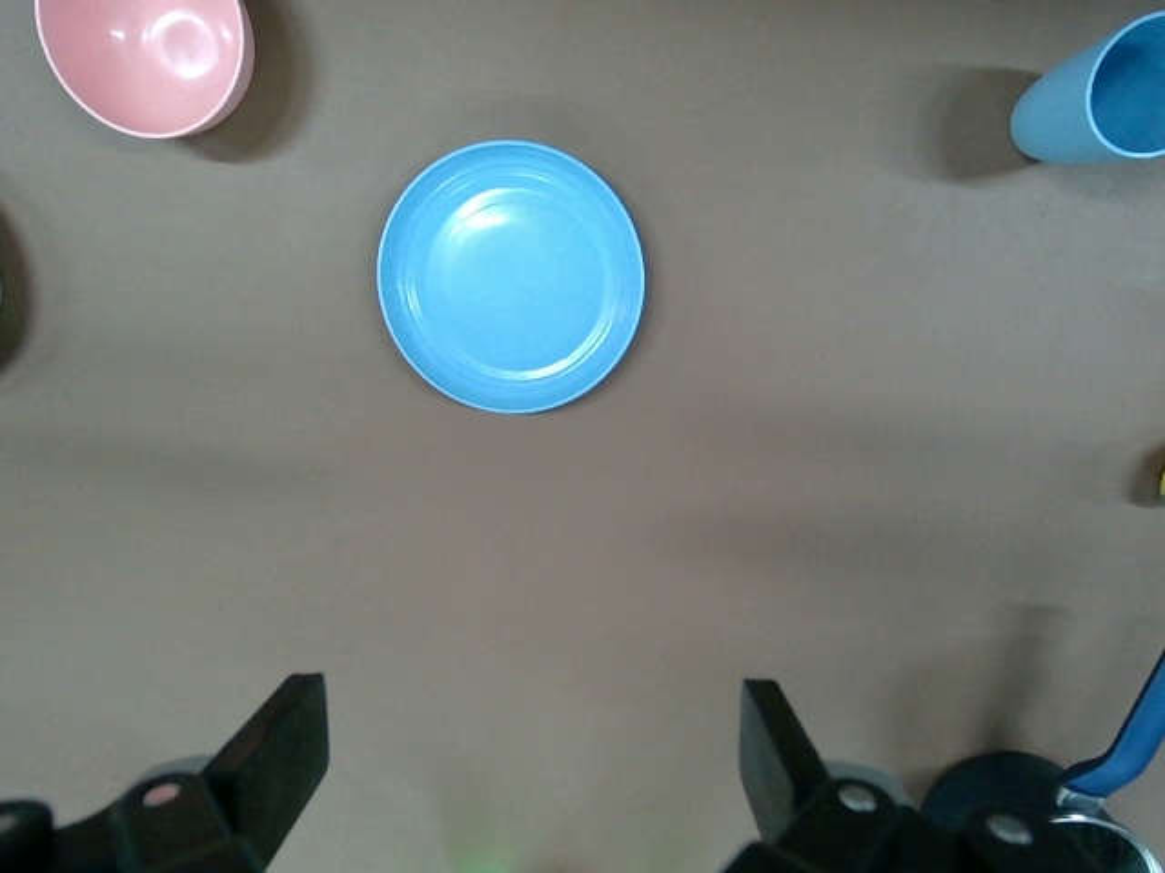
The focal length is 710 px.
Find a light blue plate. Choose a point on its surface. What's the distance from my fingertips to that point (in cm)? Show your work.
Where the fingertips would meet: at (540, 695), depth ≈ 16.4 cm
Light blue plate: at (512, 277), depth ≈ 54.0 cm
Ahead = object depth - fingertip depth = 54.0 - 16.4 = 37.6 cm
Right of the fingertips ≈ -4.6 cm
Down from the fingertips ≈ -18.4 cm
Straight-line distance = √(ahead² + right² + down²) = √(37.6² + (-4.6)² + (-18.4)²) = 42.1 cm
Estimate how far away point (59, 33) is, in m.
0.465
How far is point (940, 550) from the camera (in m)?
0.593
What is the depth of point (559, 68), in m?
0.506
